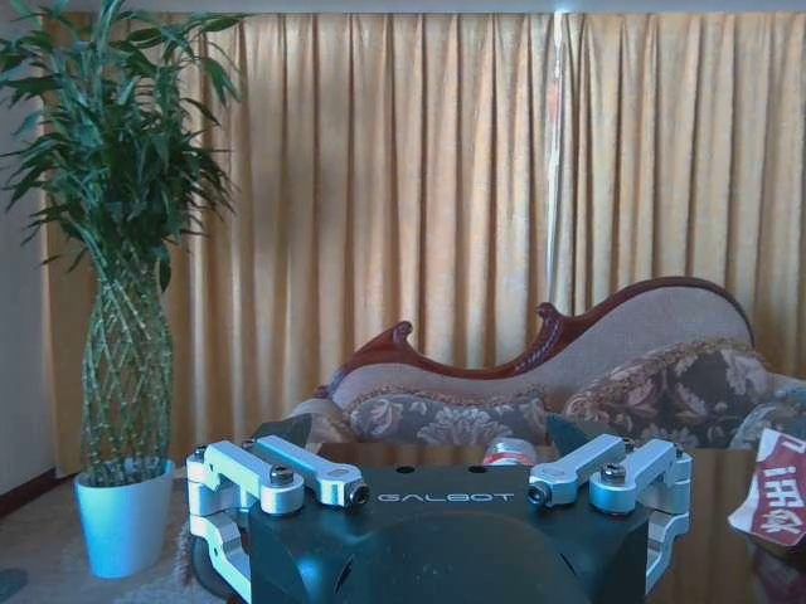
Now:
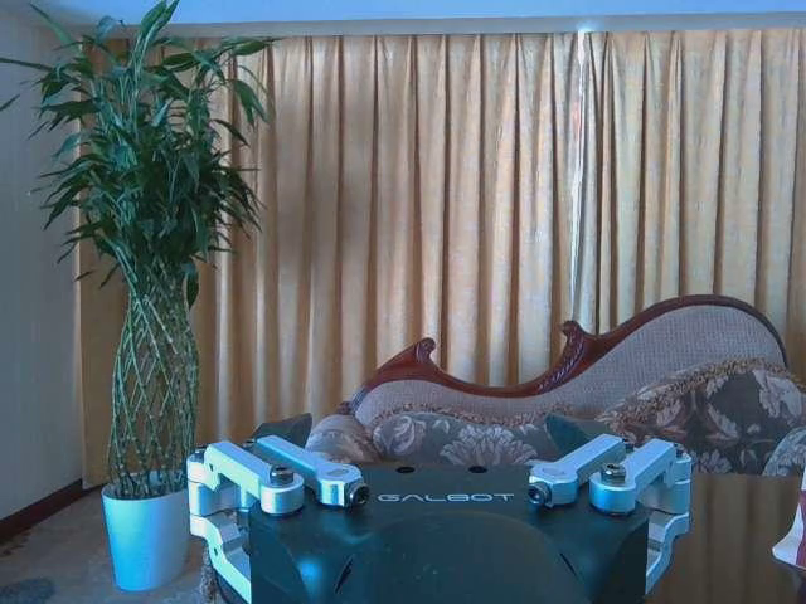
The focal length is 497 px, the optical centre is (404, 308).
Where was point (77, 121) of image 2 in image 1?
[38, 98]
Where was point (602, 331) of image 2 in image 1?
[577, 313]
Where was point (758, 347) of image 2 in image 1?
[727, 328]
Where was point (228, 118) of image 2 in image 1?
[199, 98]
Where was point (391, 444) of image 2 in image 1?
[368, 427]
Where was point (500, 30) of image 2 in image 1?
[478, 10]
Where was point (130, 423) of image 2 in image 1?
[103, 410]
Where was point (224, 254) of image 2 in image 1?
[197, 238]
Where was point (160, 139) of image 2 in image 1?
[127, 118]
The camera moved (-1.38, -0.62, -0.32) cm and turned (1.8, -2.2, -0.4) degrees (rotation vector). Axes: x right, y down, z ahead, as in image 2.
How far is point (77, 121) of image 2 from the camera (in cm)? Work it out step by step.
Same point in image 1: (38, 98)
Lens distortion: small
With the camera's turn undone = (38, 98) rotated by (-1.8, 2.2, 0.4) degrees = (72, 119)
Shift in x = 72 - 77 = -5 px, too small to triangulate
Estimated depth ≈ 246.1 cm
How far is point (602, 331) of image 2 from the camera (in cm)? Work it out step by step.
Same point in image 1: (577, 313)
Lens distortion: small
With the camera's turn undone = (577, 313) rotated by (-1.8, 2.2, 0.4) degrees = (599, 330)
Shift in x = 599 - 602 = -3 px, too small to triangulate
Estimated depth ≈ 242.7 cm
